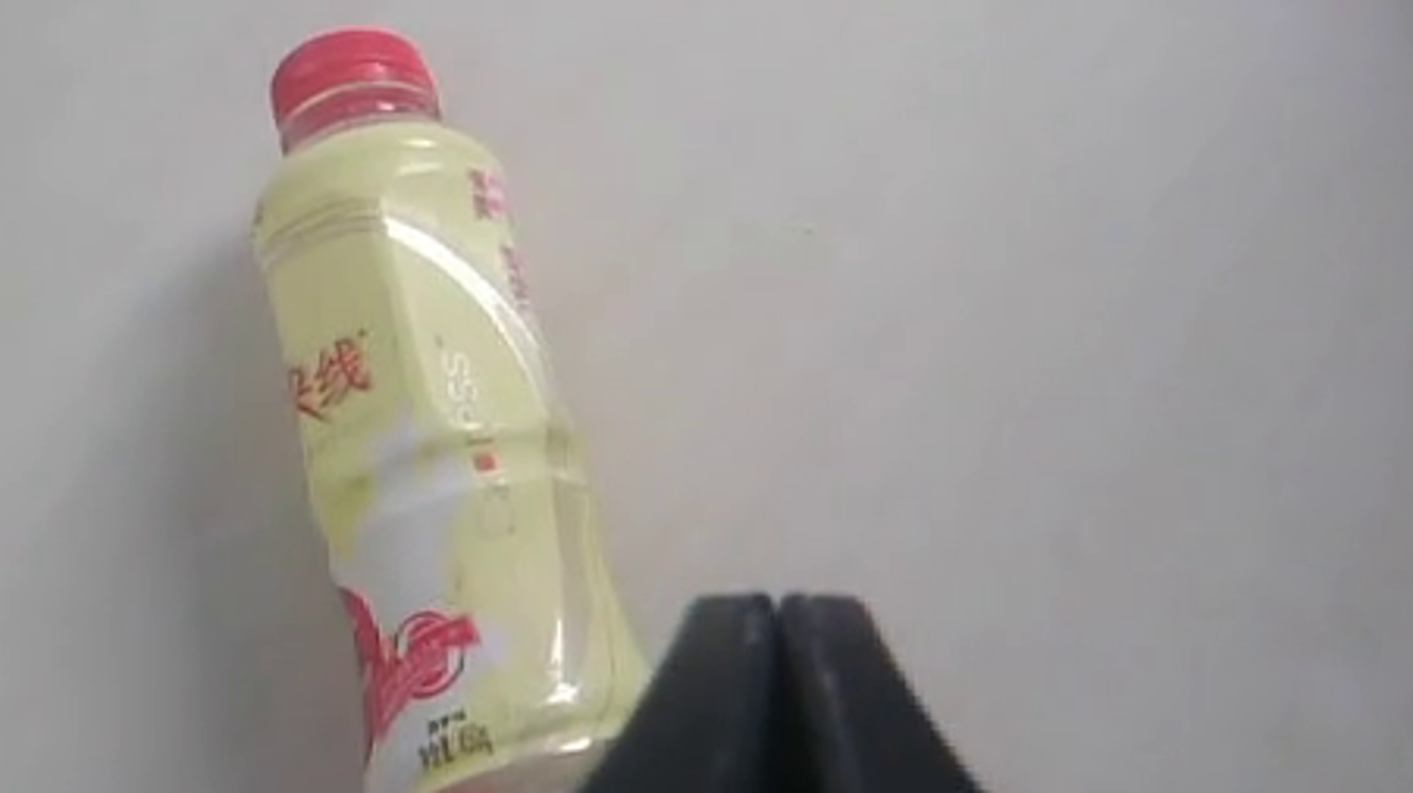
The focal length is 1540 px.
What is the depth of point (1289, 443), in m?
0.383
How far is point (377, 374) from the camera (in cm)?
34.0
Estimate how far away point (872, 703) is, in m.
0.097
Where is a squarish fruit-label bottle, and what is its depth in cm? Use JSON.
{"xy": [499, 659], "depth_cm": 31.2}
